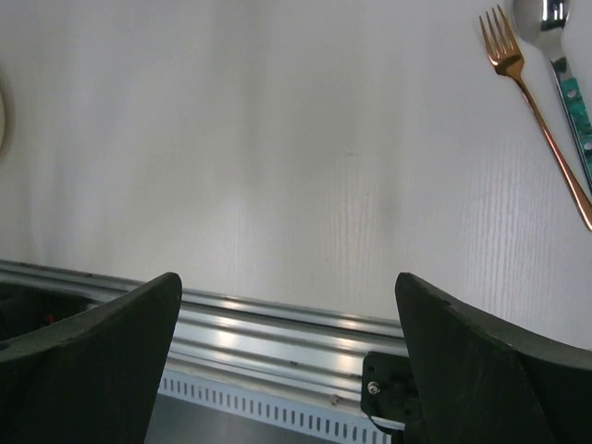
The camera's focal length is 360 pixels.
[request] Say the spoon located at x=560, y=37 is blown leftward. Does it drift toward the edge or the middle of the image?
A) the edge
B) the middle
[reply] B
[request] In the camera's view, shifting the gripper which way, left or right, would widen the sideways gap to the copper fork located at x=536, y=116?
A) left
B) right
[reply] A
